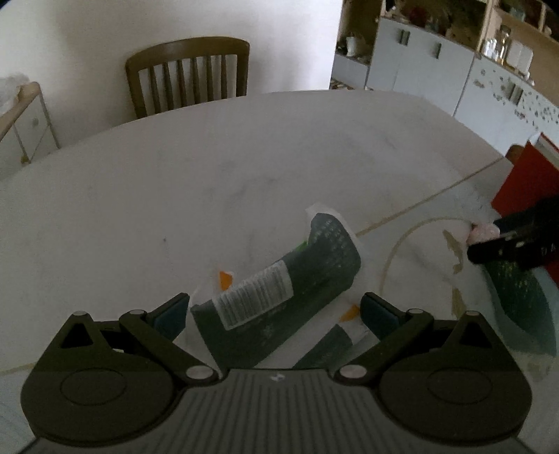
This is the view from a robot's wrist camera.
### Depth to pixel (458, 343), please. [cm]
6

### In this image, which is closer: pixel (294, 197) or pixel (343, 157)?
pixel (294, 197)

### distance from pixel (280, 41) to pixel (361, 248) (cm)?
108

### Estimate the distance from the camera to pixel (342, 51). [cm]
237

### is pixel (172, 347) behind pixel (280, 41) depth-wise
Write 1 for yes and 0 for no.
0

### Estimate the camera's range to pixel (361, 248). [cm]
20

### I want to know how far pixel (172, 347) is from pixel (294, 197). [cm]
18

